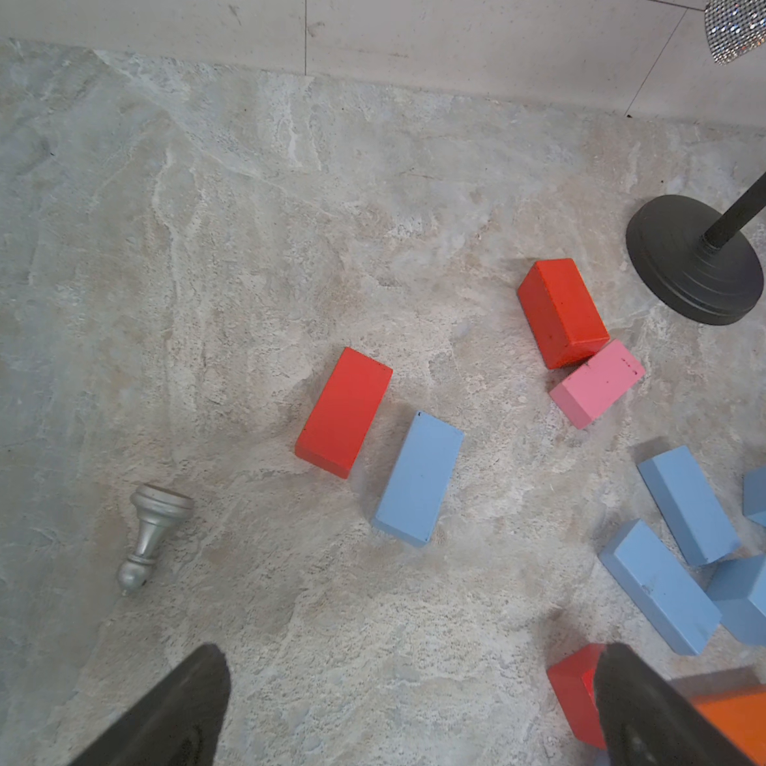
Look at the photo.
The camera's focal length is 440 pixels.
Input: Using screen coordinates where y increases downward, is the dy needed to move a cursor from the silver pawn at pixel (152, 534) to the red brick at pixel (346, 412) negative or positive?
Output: negative
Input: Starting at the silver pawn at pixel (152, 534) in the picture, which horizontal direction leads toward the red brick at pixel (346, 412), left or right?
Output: right
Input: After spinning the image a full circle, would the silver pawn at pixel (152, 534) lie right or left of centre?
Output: left
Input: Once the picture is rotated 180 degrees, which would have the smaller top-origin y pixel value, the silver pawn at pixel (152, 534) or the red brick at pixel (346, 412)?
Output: the silver pawn
